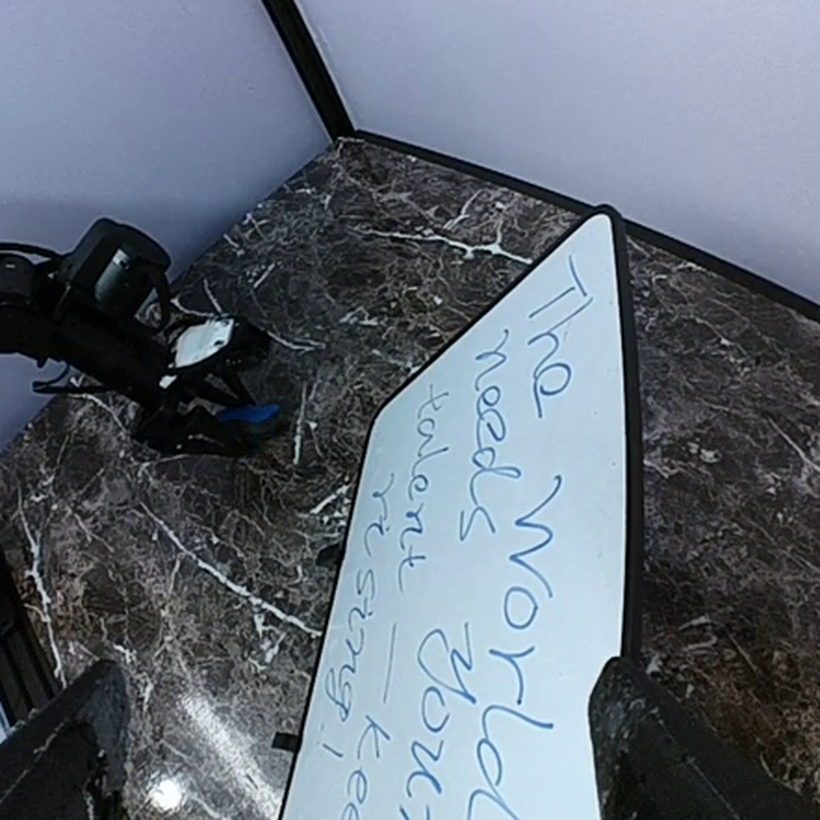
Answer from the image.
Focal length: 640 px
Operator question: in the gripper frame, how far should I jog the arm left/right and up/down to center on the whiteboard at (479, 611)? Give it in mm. right: 55, then down: 128
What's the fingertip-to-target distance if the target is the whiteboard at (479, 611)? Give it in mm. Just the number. 197
